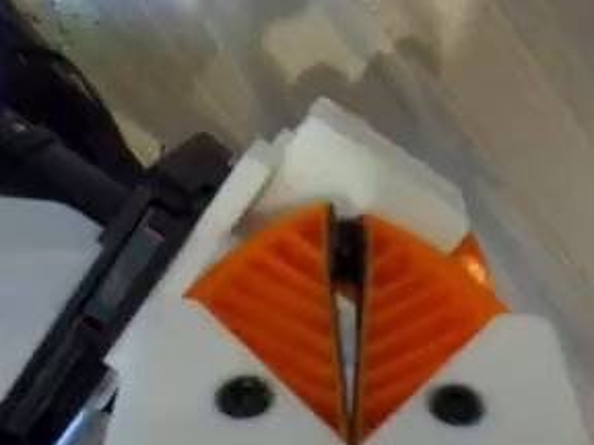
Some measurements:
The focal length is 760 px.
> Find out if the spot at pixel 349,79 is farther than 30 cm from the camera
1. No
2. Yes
2
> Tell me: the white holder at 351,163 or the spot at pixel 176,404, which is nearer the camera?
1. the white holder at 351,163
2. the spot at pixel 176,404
2
